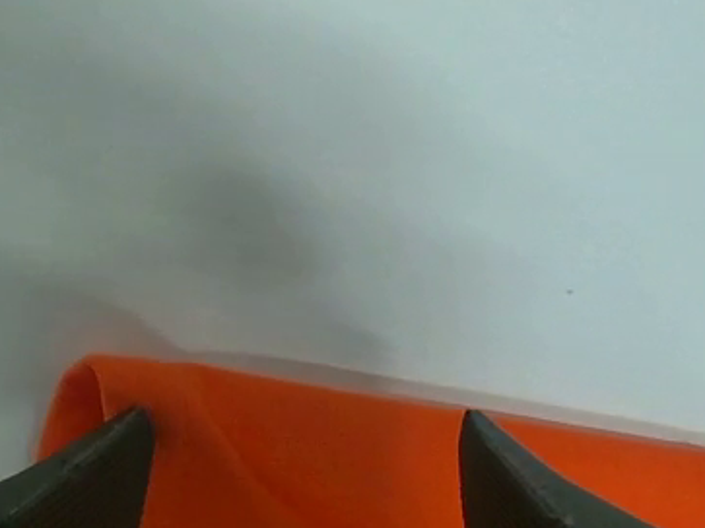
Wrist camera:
What's the distance between the surface at column 591, row 515 and the surface at column 35, row 264? I need it in cm. 11.3 centimetres
What's the distance between the surface at column 608, row 134 and the surface at column 519, row 431? I need it in cm. 8.4 centimetres
What's the distance between the surface at column 37, row 393 and the surface at column 383, row 346? I need it in cm. 8.1 centimetres
